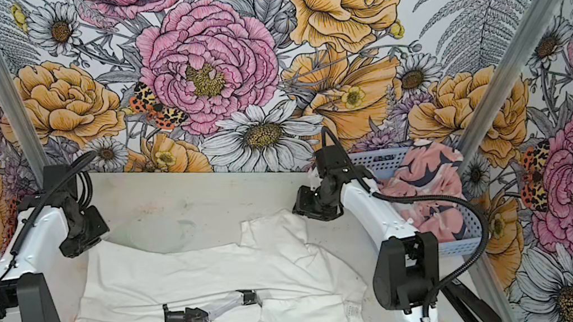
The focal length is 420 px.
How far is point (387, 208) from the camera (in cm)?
77.1
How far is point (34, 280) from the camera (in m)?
0.500
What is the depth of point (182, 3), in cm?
90.3
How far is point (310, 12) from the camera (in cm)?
92.2
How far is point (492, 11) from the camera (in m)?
0.918
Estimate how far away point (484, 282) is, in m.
1.039
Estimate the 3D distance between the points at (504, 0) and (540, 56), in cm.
14.7
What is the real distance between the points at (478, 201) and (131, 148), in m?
0.969
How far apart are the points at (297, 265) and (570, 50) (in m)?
0.710
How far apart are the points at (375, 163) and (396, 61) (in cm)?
30.0
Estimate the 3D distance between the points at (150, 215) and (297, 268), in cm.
41.9
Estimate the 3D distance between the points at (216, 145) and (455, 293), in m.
0.707
